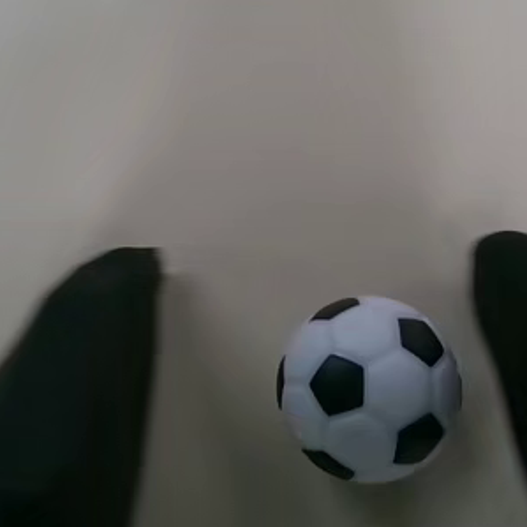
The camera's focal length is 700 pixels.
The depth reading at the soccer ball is 3.2 in.
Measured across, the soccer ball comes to 0.9 in.
